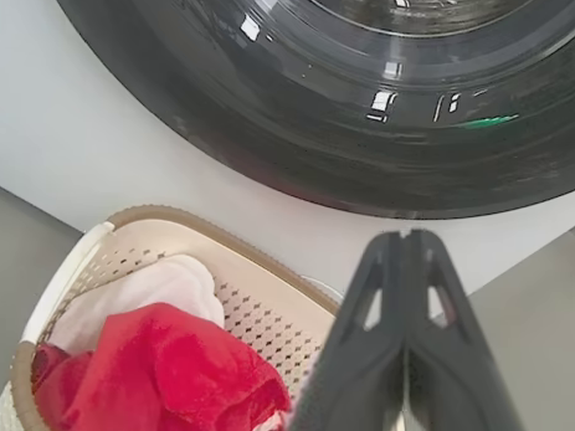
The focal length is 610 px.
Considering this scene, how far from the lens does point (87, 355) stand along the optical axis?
455 millimetres

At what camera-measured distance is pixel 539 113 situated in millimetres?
404

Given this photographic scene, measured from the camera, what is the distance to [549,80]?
15.50 inches

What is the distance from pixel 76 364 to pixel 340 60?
27.7 cm

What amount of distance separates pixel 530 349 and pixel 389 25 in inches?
31.02

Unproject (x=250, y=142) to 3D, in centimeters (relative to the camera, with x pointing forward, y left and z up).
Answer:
(46.5, 2.7, 5.5)

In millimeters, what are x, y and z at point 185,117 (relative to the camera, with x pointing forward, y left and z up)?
(464, 73, 72)

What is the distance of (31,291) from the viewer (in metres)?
0.571

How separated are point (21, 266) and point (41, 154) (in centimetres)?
9.9

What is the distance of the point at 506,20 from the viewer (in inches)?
16.25

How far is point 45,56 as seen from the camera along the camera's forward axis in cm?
48.9

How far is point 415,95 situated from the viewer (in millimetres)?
443

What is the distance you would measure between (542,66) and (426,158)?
0.107 m

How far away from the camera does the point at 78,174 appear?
0.566 meters

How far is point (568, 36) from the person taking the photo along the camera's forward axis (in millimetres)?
381

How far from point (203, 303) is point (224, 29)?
0.736 ft

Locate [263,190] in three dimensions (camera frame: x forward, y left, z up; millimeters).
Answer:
(543, 19, 21)

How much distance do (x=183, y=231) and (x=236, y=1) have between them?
205 millimetres
